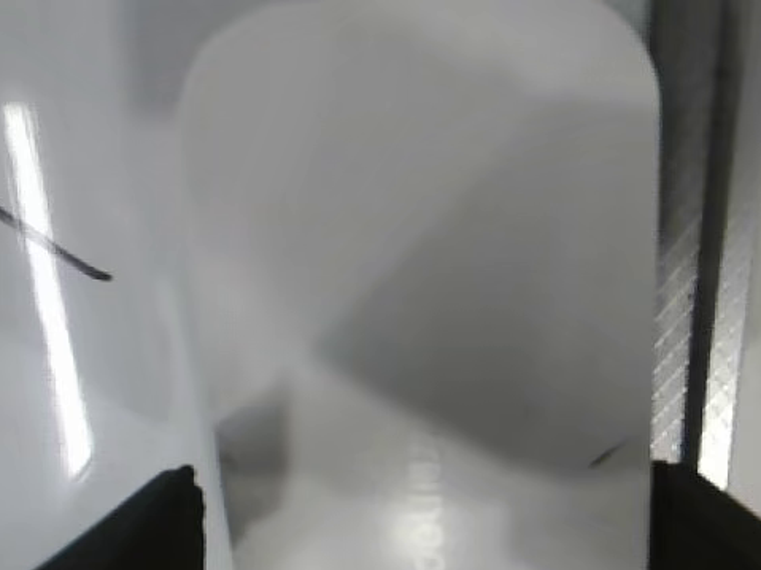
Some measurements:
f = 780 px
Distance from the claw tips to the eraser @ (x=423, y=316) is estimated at 3.7 cm.
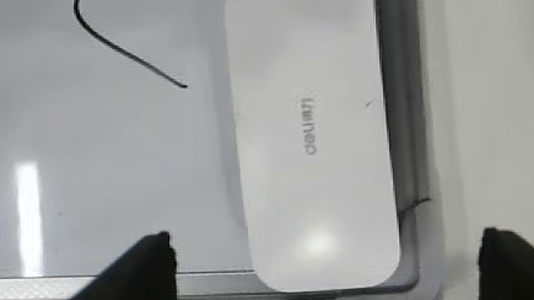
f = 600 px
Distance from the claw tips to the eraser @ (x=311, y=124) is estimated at 11.9 cm.
